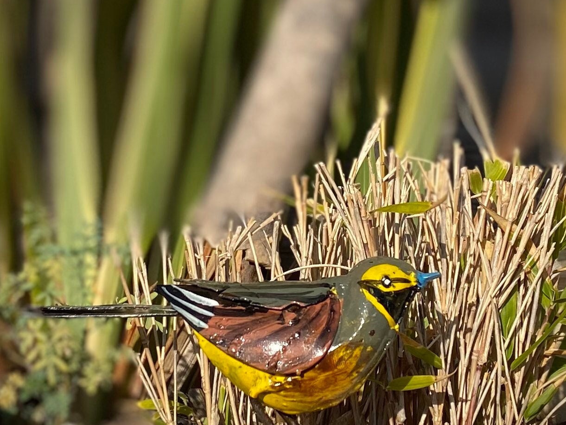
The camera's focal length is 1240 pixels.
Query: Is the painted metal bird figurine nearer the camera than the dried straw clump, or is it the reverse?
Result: The painted metal bird figurine is in front.
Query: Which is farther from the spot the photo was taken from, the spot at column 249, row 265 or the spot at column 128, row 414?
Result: The spot at column 128, row 414 is further.
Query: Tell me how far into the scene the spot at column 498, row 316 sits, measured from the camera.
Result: 63.7 cm or so.
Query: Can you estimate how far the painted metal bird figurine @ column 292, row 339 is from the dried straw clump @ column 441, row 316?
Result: It comes to 11.5 cm.
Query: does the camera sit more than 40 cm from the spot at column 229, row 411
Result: Yes.
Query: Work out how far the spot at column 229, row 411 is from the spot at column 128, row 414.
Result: Approximately 30.8 cm.
